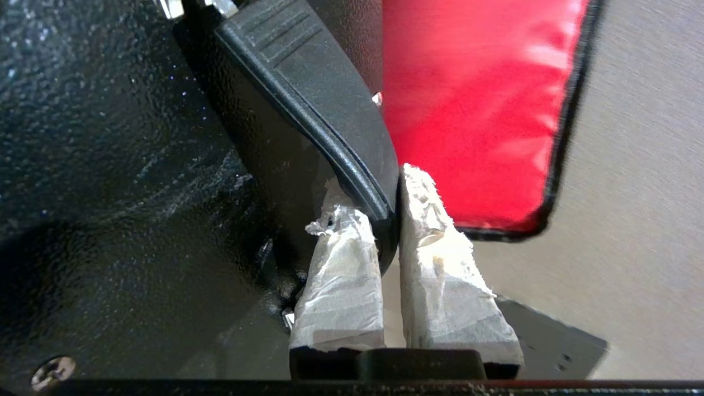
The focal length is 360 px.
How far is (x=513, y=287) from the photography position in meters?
0.340

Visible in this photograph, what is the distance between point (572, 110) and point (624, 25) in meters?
0.053

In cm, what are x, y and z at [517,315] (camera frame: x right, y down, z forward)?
(16.5, 11.7, 35.7)

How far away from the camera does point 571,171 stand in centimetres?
25.5

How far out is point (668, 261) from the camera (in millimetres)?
256

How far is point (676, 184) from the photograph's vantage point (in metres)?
0.228

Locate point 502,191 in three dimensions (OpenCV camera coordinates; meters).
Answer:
(0.121, -0.005, 0.290)

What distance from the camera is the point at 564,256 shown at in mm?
296

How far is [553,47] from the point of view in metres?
0.219

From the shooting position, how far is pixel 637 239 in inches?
10.17

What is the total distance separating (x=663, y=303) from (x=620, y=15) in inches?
8.60

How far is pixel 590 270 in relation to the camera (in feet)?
0.952

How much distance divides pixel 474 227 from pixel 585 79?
145 millimetres

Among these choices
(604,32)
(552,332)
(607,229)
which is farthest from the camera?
(552,332)

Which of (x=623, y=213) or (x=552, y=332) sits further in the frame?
(x=552, y=332)

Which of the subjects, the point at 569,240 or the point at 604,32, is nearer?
the point at 604,32

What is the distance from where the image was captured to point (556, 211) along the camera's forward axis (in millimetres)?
277

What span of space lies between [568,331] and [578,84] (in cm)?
23.6

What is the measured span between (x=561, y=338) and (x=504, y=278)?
84mm

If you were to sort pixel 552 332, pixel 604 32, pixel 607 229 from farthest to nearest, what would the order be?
pixel 552 332 → pixel 607 229 → pixel 604 32

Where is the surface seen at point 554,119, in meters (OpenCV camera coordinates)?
(0.137, -0.053, 0.242)

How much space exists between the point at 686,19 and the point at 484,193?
0.515 ft

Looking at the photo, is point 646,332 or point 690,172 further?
point 646,332
